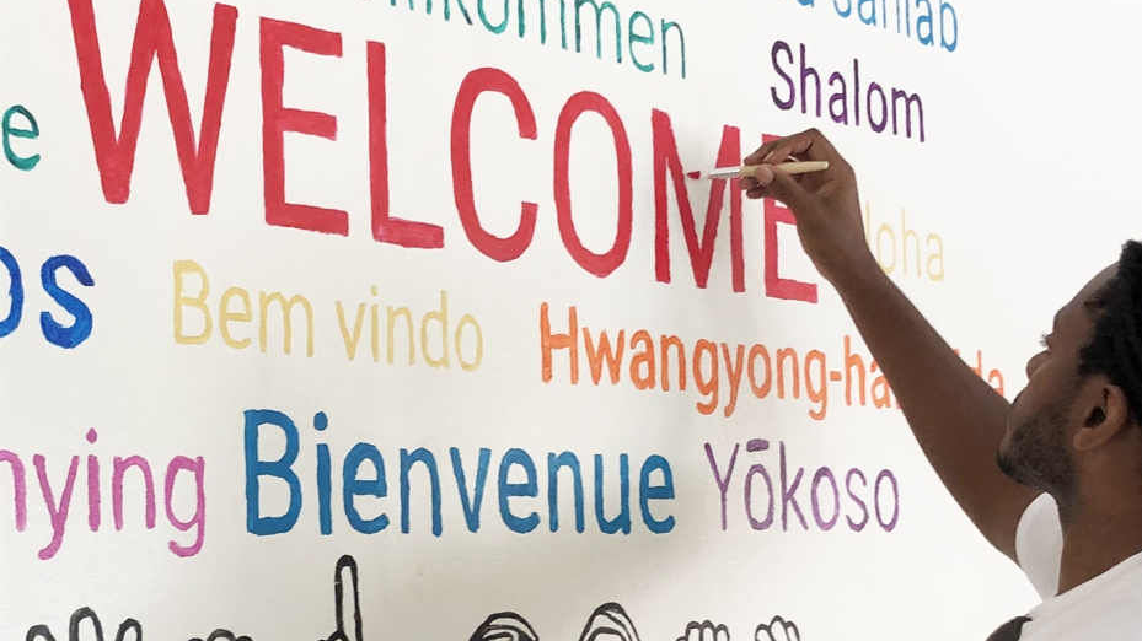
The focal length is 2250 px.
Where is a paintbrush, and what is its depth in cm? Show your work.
Location: (750, 171)
Edge pixels: (687, 176), (826, 165)
Size in the image = √((826 − 687)² + (176 − 165)²) = 139 px
True size ≈ 13.5 cm
Distance from the camera = focal length × true size ÷ size in the image = 2250 × 13.5 ÷ 139 = 218.5 cm
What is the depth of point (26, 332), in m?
1.757
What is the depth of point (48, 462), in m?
1.763
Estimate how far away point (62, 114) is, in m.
1.780
